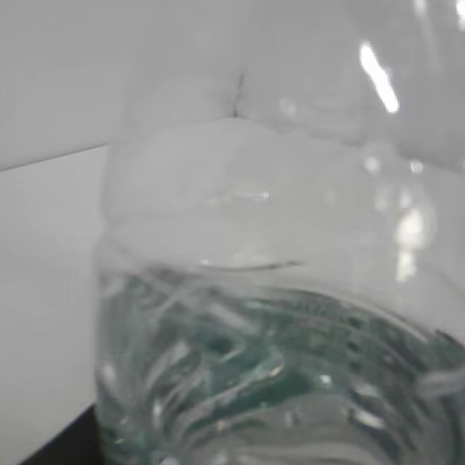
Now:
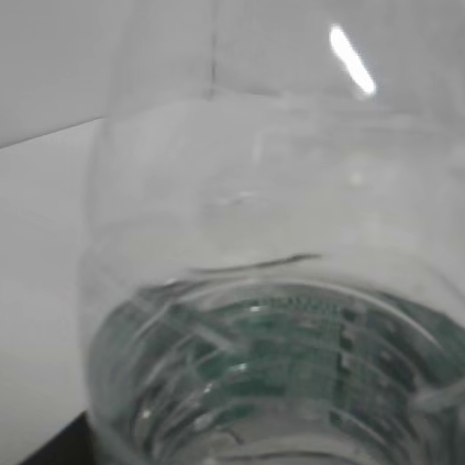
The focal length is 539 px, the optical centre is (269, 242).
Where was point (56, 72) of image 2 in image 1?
[87, 88]
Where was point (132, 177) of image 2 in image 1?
[172, 221]
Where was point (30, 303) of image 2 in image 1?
[69, 396]
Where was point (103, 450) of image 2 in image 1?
on the gripper
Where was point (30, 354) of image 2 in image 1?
out of view
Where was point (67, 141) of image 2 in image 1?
[92, 166]
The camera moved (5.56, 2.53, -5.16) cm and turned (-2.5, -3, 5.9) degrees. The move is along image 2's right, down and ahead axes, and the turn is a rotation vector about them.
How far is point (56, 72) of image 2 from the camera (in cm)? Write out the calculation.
Same point in image 1: (87, 88)
Lens distortion: small
Without the rotation = (87, 88) rotated by (2.5, 3, -5.9) degrees = (100, 83)
Shift in x = 100 - 56 = 44 px
Pixels from centre = 100 - 269 = -169 px
Depth = (focal length * move right - pixels from centre * move ahead) / shift = (539 * 5.56 - (-169) * (-5.16)) / 44 = (2996.84 - 872.04) / 44 = 2124.8 / 44 = 48.3 cm
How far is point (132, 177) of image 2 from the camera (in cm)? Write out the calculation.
Same point in image 1: (172, 221)
Lens distortion: small
Without the rotation = (172, 221) rotated by (2.5, 3, -5.9) degrees = (198, 206)
Shift in x = 198 - 132 = 66 px
Pixels from centre = 198 - 269 = -71 px
Depth = (focal length * move right - pixels from centre * move ahead) / shift = (539 * 5.56 - (-71) * (-5.16)) / 66 = (2996.84 - 366.36) / 66 = 2630.48 / 66 = 39.9 cm
